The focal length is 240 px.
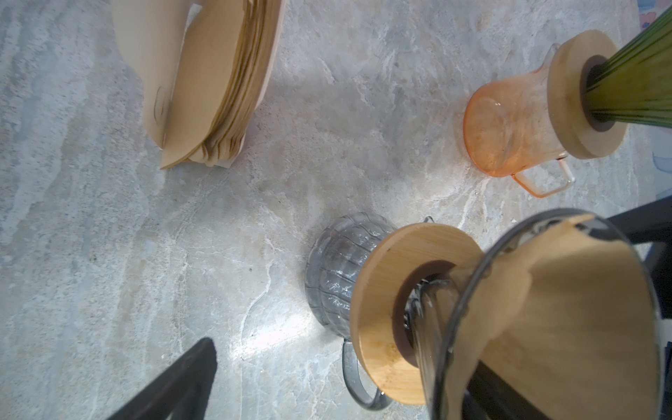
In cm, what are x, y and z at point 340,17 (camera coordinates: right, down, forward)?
(1.0, -18.3, 23.2)

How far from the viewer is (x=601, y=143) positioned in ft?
0.66

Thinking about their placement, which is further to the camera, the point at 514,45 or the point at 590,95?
the point at 514,45

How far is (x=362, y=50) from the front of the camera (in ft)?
0.79

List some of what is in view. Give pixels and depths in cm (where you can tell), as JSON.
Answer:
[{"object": "wooden collar", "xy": [378, 277], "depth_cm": 12.6}, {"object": "dripper", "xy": [442, 312]}, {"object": "ribbed glass server", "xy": [334, 268]}]

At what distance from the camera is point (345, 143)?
237 millimetres

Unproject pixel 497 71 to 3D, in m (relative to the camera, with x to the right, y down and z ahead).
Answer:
(0.214, -0.172, 0.301)

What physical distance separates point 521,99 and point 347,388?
317mm

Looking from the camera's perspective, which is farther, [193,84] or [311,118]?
[311,118]

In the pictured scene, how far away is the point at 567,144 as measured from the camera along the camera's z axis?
0.20 meters

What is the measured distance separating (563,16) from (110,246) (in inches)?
23.81

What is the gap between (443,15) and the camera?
0.895 ft

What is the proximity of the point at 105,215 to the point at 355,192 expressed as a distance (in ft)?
0.68

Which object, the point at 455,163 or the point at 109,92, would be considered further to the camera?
the point at 455,163

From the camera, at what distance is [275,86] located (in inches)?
8.42

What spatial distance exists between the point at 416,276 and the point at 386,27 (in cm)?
24.8

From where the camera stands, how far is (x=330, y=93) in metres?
0.23

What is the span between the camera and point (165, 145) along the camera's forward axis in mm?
181
